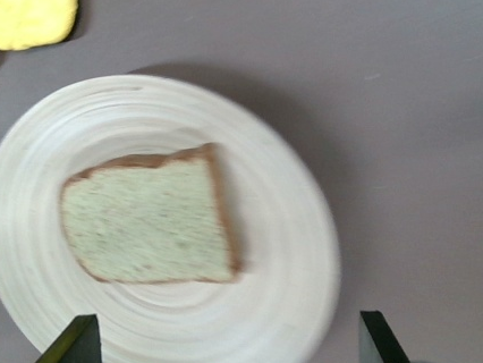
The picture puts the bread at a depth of 36 cm.
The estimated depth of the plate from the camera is 34 cm.
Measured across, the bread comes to 14 cm.
